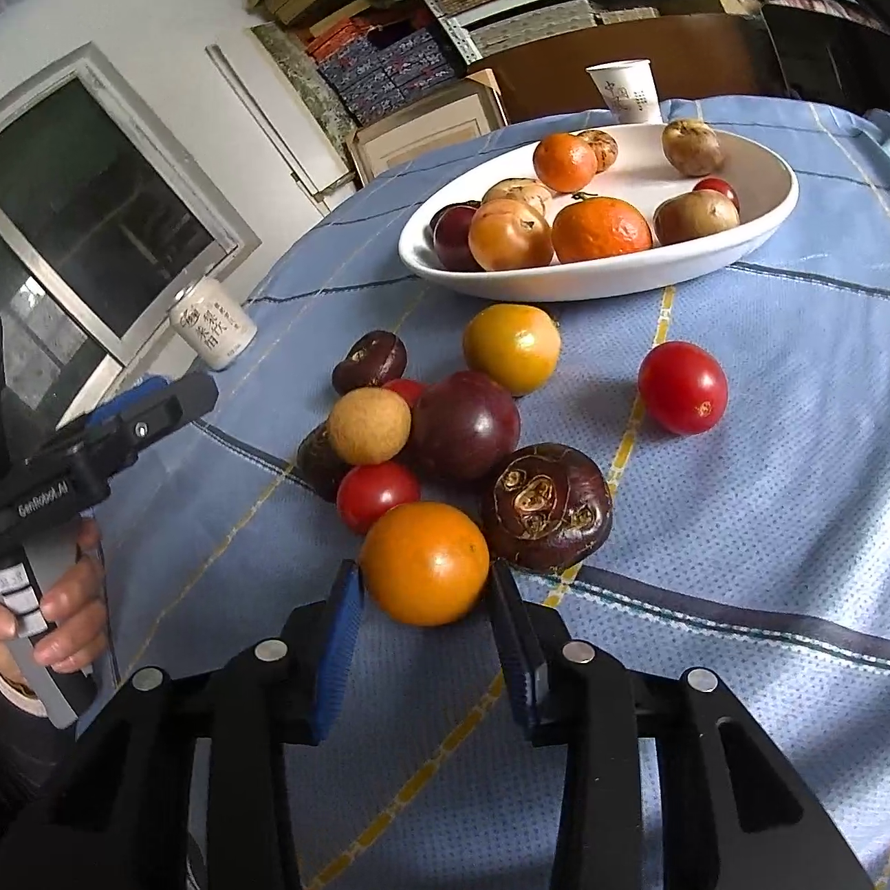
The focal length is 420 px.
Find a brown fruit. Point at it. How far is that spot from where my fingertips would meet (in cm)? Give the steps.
Where the fingertips would meet: at (430, 581), depth: about 12.9 cm
Brown fruit: at (372, 419), depth: about 14.0 cm
Forward = object depth - fingertip depth = 14.0 - 12.9 = 1.1 cm
Right of the fingertips: about -1.9 cm
Down from the fingertips: about -5.2 cm
Distance = sqrt(forward^2 + right^2 + down^2) = sqrt(1.1^2 + (-1.9)^2 + (-5.2)^2) = 5.6 cm
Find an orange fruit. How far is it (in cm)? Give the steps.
Location: (425, 556)
Opposite edges: (363, 543), (483, 583)
Apparent size = sqrt((483 - 363)^2 + (583 - 543)^2) = 126 px
True size: about 3.5 cm
Distance from the camera = focal length * true size / apparent size = 420 * 3.5 / 126 = 11.7 cm
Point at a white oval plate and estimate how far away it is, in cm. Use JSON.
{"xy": [639, 177], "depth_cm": 22.8}
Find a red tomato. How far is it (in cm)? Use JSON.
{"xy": [681, 382], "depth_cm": 10.9}
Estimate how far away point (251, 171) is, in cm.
113.1
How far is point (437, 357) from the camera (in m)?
0.213
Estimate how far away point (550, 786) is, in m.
0.082
